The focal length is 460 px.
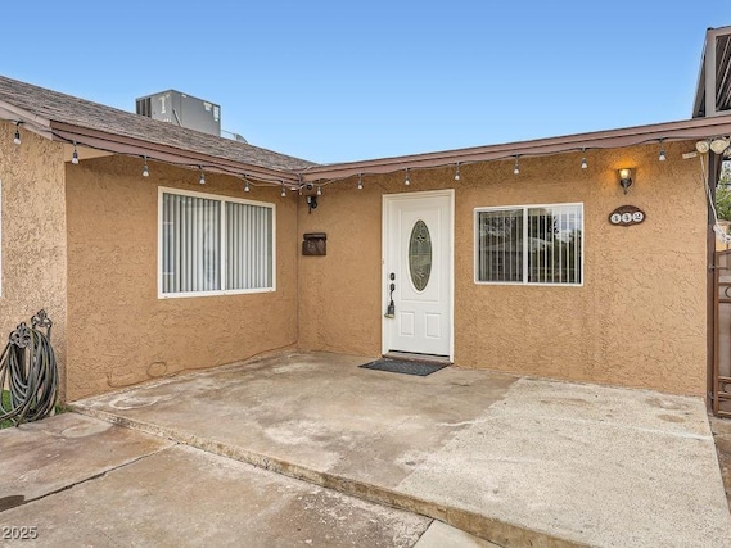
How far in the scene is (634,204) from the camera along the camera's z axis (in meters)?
5.44

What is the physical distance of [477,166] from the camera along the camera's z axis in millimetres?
6421

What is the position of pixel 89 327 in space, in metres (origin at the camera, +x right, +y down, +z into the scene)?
(-3.13, 0.61, 5.29)

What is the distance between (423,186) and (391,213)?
72cm

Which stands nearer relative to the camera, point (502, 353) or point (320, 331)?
point (502, 353)

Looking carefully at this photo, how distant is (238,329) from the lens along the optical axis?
23.3ft

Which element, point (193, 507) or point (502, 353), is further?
point (502, 353)

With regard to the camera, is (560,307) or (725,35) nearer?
(725,35)

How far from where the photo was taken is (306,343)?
8.10 m

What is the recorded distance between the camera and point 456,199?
663 cm

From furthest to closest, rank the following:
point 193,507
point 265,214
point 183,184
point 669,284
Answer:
point 265,214, point 183,184, point 669,284, point 193,507

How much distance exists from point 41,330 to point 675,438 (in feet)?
21.5

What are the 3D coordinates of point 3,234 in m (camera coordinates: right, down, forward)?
(-4.52, -0.50, 5.84)

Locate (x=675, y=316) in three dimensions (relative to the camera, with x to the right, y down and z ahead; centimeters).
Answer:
(358, 49, 525)

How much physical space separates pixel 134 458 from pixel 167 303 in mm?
2665

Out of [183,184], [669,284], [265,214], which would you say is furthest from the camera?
[265,214]

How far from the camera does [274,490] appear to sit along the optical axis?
3.26 m

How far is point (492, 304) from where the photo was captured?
640cm

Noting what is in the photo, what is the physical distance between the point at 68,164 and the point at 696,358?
7315 millimetres

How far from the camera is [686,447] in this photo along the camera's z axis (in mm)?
3717

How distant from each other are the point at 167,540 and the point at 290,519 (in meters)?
0.71

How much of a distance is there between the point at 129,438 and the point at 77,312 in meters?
1.76

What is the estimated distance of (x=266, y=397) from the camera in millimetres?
5291
